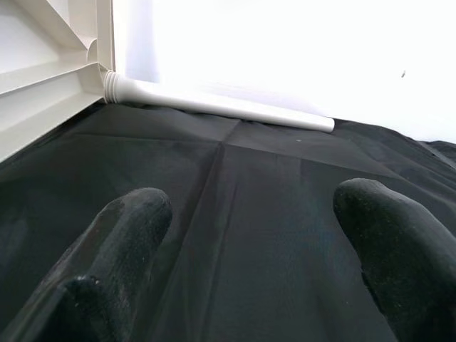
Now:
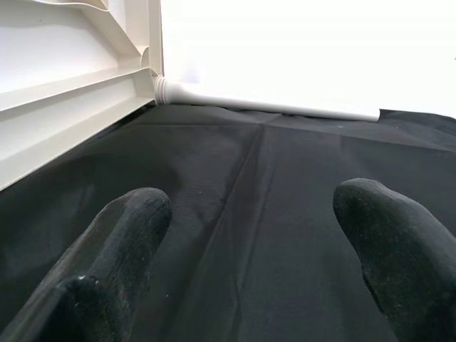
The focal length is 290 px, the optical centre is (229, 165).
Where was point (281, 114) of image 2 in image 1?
[239, 120]
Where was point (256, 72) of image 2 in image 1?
[215, 72]
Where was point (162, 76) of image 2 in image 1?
[113, 71]
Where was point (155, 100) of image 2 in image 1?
[104, 98]
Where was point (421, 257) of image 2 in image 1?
on the gripper
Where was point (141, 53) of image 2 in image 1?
[87, 46]
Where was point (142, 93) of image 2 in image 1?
[89, 89]
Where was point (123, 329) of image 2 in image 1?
on the gripper
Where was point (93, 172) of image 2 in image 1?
[25, 199]
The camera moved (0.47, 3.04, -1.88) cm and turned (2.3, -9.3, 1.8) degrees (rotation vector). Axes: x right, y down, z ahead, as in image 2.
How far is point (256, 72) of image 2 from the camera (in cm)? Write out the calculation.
In image 1: (215, 72)
Lens distortion: small
Without the rotation = (215, 72) rotated by (-2.3, 9.3, -1.8) degrees = (259, 84)
Disparity in y = 84 - 72 = 12 px
Pixels from centre = 84 - 165 = -81 px
Depth = (focal length × move down - pixels from centre × move ahead) / disparity = (290 × 3.04 - (-81) × (-1.88)) / 12 = (881.6 - 152.28) / 12 = 729.32 / 12 = 60.8 cm
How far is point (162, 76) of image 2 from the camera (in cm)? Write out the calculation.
In image 1: (113, 71)
Lens distortion: small
Without the rotation = (113, 71) rotated by (-2.3, 9.3, -1.8) degrees = (163, 91)
Disparity in y = 91 - 76 = 15 px
Pixels from centre = 91 - 165 = -74 px
Depth = (focal length × move down - pixels from centre × move ahead) / disparity = (290 × 3.04 - (-74) × (-1.88)) / 15 = (881.6 - 139.12) / 15 = 742.48 / 15 = 49.5 cm
